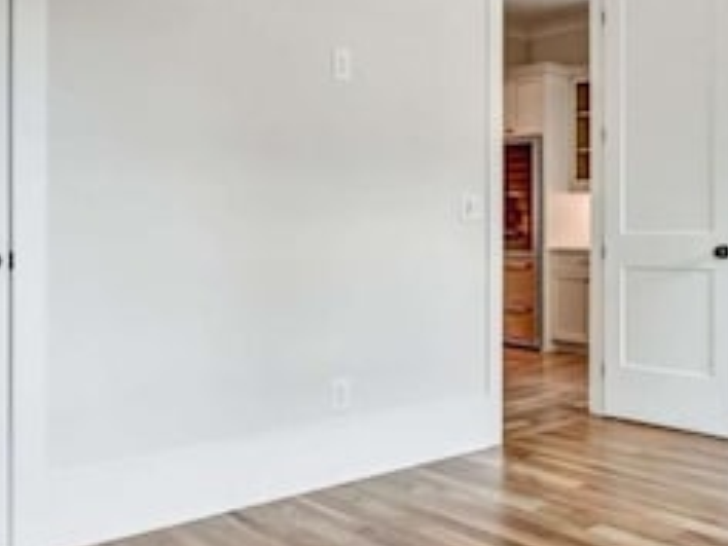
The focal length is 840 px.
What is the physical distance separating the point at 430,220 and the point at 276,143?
2.66 feet

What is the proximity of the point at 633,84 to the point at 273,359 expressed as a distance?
7.67 feet

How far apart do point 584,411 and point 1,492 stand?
9.52ft

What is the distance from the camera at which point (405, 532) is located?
9.68 ft

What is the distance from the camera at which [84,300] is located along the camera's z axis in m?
2.97

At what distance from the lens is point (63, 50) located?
2890mm

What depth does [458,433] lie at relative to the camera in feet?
12.7

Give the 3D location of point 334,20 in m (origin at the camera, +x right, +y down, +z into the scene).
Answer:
(-0.09, -1.03, 3.46)

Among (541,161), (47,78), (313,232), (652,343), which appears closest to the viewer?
(47,78)

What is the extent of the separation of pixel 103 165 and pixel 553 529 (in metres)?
1.93

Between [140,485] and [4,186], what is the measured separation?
107cm

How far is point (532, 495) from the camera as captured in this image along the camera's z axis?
3.25m

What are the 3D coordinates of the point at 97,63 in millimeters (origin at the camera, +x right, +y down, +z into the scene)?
(-824, -690, 2947)

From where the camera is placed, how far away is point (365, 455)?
11.8 feet

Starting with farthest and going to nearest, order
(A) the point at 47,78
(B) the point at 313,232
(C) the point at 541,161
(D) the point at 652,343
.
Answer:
(C) the point at 541,161
(D) the point at 652,343
(B) the point at 313,232
(A) the point at 47,78

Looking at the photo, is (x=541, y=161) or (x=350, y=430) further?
(x=541, y=161)

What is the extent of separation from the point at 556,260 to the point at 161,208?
4.71 m

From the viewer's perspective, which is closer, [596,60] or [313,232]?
[313,232]

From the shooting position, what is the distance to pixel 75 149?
9.60 feet

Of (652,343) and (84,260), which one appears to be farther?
(652,343)

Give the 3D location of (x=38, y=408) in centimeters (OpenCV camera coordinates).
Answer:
(-96, 41, 292)

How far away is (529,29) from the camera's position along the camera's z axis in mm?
7556

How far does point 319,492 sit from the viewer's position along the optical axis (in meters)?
3.45
